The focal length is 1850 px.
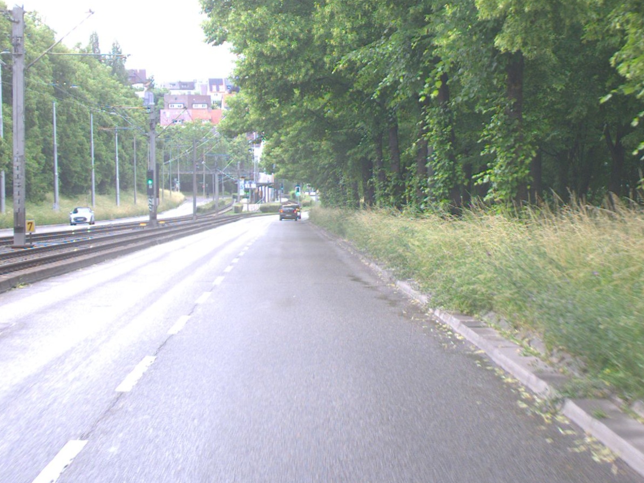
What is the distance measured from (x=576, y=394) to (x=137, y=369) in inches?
180

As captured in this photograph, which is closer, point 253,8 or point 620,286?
point 620,286

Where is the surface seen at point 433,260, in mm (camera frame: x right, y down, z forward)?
(1891, 319, 31338)

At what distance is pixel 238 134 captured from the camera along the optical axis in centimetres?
7587

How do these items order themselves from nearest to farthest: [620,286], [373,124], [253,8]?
[620,286] → [253,8] → [373,124]

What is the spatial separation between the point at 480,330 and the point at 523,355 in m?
3.17

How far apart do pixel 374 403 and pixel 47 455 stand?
11.4ft

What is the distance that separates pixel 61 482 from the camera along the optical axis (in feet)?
31.8

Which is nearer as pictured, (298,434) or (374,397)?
(298,434)

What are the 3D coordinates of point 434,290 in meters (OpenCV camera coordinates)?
(1.63, 0.70, 26.86)

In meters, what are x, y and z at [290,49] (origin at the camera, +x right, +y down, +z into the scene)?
(-0.79, -4.80, 46.57)

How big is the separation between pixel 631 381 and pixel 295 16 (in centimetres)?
3573

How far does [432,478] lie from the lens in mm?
10028

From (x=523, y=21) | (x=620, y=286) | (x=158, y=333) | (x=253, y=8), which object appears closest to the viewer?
(x=620, y=286)

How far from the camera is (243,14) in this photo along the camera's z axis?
4911cm

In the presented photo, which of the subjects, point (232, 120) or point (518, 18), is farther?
point (232, 120)

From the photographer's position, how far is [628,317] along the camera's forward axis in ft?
40.6

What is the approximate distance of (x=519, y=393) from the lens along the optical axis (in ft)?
46.7

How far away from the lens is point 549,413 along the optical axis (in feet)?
42.2

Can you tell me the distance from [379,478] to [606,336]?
259 cm

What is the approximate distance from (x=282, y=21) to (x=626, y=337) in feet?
117

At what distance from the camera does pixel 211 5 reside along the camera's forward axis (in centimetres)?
4917

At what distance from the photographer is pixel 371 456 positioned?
35.4 ft
